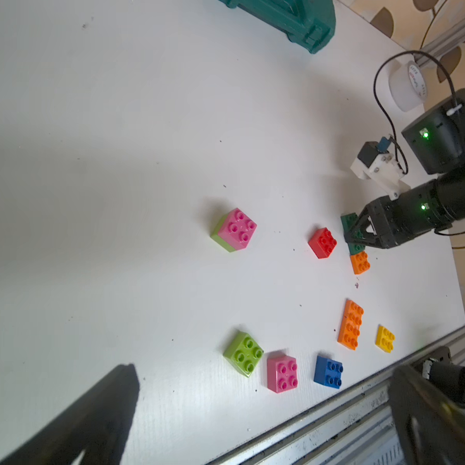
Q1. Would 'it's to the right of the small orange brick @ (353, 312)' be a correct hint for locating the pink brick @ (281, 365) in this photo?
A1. no

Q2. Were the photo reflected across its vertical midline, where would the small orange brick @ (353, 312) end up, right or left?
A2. left

